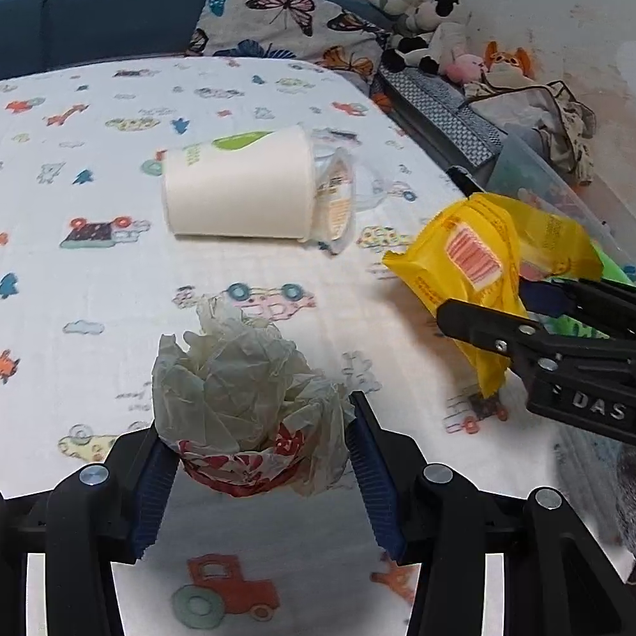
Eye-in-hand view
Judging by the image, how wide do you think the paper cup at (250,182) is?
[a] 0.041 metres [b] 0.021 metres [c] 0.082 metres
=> c
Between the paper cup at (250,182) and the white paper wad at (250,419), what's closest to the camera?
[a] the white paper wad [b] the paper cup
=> a
